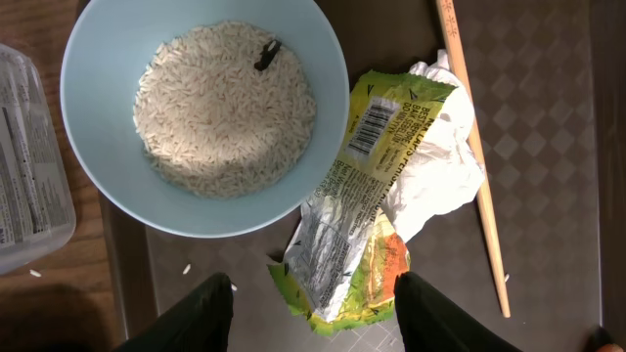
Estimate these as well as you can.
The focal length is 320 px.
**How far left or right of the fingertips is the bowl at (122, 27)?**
87 mm left.

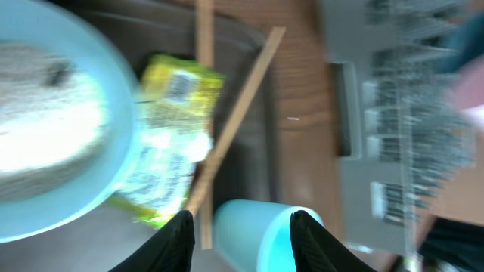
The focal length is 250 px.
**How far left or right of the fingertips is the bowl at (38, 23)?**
114 mm left.

